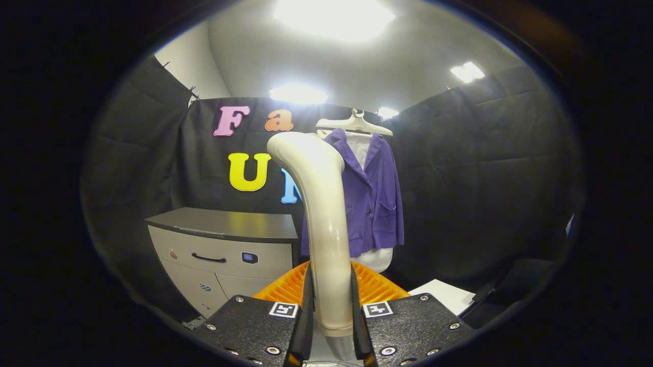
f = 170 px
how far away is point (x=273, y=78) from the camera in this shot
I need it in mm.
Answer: The estimated depth of point (x=273, y=78) from the camera is 2000 millimeters.
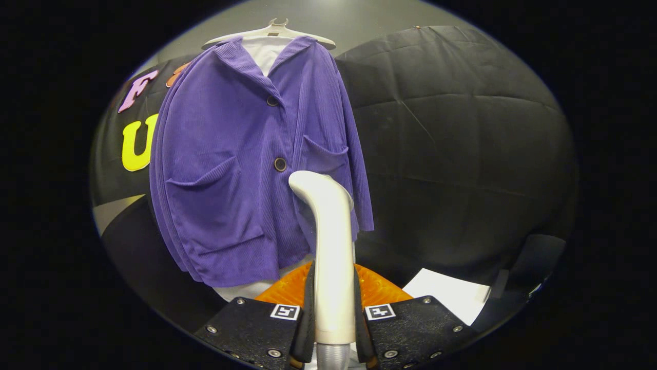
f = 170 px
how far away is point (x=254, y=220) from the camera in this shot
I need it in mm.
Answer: The estimated depth of point (x=254, y=220) from the camera is 217 millimeters.
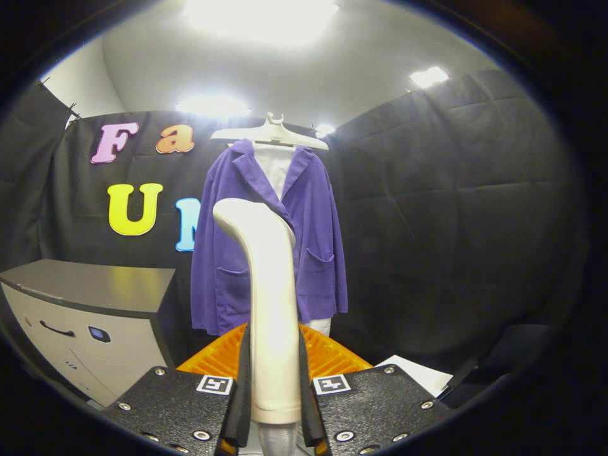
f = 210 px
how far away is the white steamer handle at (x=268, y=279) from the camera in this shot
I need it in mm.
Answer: The estimated depth of the white steamer handle at (x=268, y=279) from the camera is 126 millimeters.
